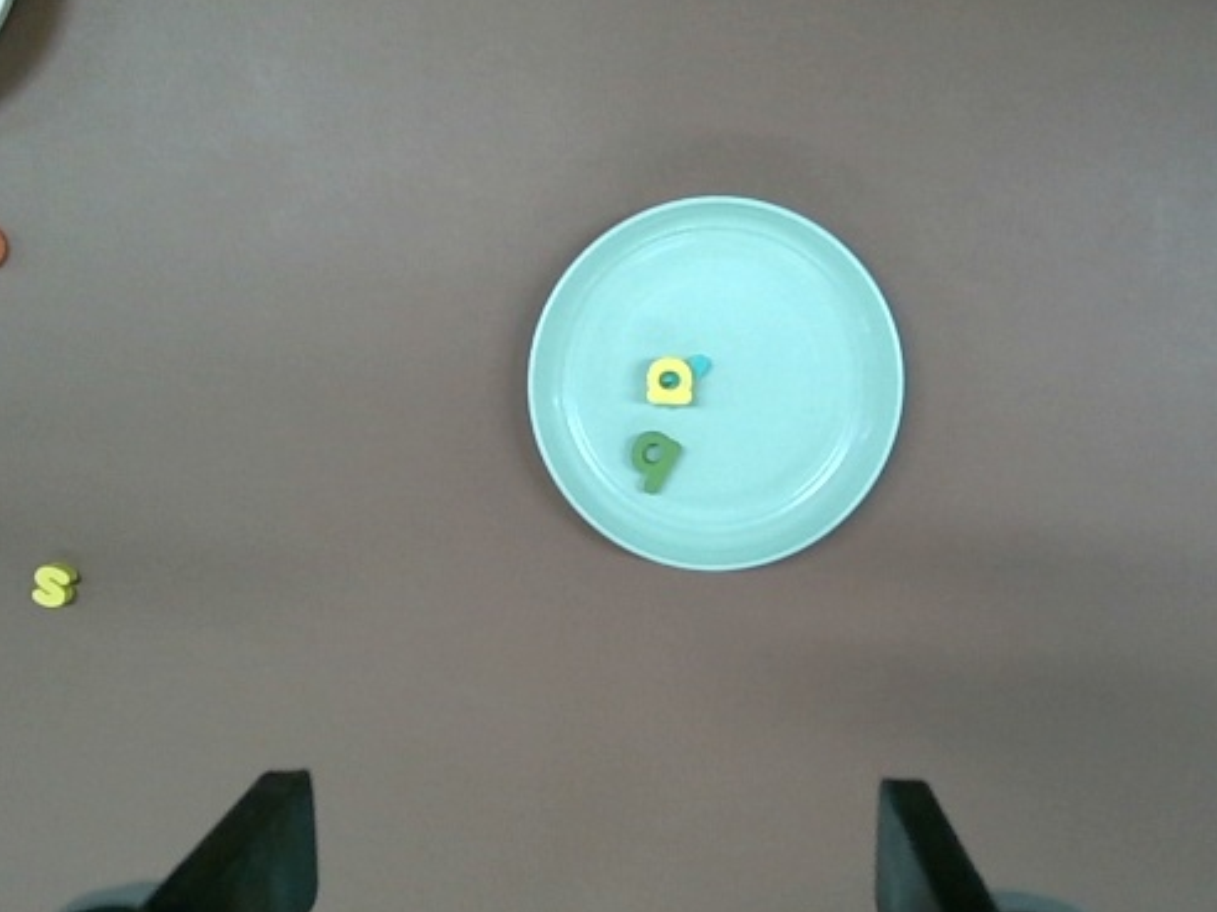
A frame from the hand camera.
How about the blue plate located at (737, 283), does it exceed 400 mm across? no
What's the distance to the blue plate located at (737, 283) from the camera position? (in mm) 517 mm
